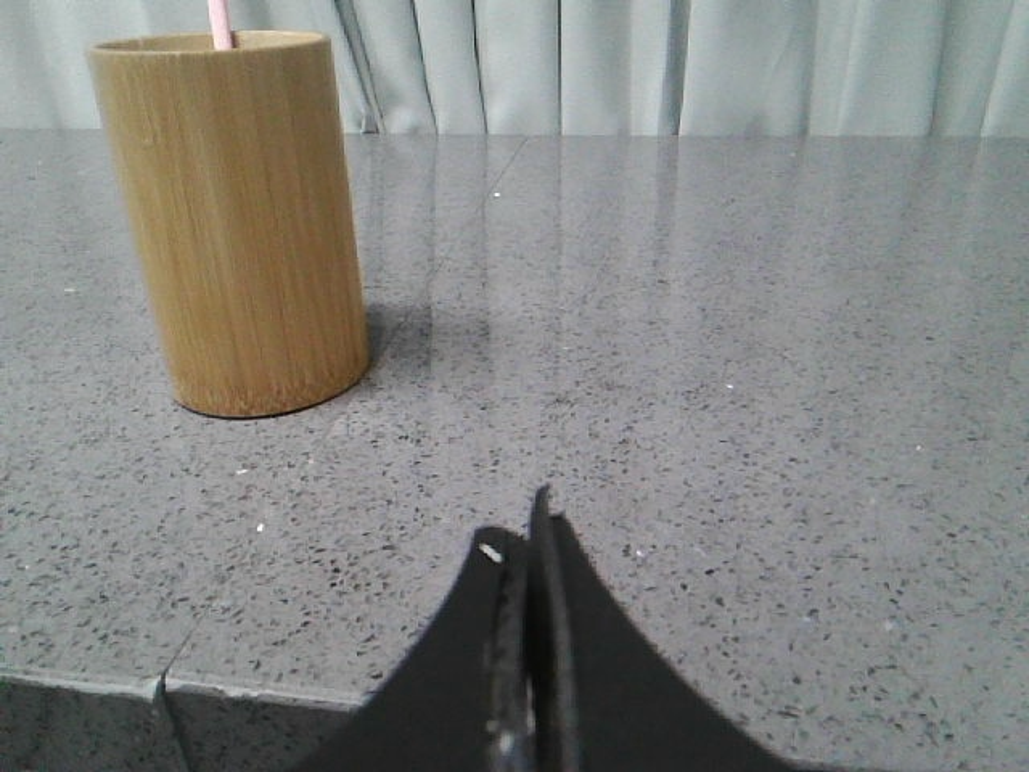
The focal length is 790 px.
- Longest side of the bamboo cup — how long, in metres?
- 0.150 metres.
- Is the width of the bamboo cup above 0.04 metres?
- Yes.
